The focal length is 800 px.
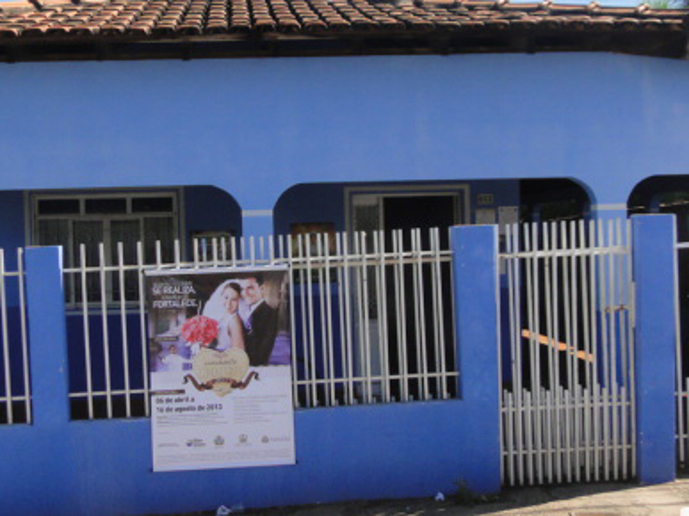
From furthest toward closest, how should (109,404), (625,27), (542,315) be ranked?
(542,315) → (625,27) → (109,404)

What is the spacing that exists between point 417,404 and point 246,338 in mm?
1318

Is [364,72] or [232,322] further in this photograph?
[364,72]

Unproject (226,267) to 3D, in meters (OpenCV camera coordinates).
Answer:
(-0.83, 0.07, 5.62)

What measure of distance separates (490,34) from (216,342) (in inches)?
143

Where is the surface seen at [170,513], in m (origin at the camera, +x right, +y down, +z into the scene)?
(-1.23, 1.80, 5.58)

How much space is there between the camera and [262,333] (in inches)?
222

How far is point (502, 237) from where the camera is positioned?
6101 mm

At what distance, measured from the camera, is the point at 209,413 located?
558cm

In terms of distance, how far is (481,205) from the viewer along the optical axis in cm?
920

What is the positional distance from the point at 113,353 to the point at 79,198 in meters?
1.79

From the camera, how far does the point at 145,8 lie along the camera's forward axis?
7878 millimetres

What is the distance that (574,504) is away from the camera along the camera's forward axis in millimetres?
5652

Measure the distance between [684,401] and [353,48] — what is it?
12.9 ft

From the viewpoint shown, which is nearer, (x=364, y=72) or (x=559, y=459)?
(x=559, y=459)

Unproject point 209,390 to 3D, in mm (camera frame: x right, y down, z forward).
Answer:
(-955, 933, 5590)

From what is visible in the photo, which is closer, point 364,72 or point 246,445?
point 246,445

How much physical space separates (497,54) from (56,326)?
447 centimetres

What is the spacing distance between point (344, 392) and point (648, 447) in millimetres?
2292

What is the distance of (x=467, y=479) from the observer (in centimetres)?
586

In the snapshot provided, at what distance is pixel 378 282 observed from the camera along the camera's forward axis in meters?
5.77

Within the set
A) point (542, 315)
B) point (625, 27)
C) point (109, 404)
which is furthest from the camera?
point (542, 315)

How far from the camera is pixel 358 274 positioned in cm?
577
